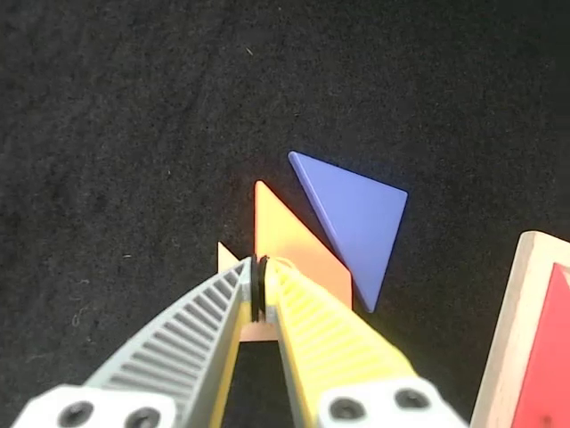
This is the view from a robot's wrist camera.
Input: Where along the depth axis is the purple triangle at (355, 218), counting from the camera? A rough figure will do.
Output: Roughly 0.15 metres
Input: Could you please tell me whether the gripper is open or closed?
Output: The gripper is closed, with its fingertips together.
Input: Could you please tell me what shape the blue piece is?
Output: A triangle
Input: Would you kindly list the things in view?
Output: Gripper jaws, blue piece, orange piece, pale peach piece, red object with wooden edge, black surface
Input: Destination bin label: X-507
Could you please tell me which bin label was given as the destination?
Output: The destination bin label is X-507.
